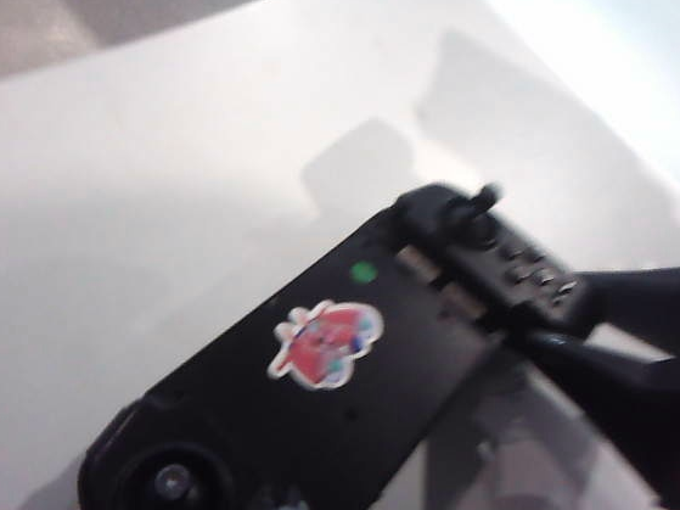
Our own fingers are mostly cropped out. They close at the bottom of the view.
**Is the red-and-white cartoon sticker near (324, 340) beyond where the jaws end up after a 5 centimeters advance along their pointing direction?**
Yes.

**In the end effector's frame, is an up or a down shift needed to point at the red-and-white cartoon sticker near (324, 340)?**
Down.

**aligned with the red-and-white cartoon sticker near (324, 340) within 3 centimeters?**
No.

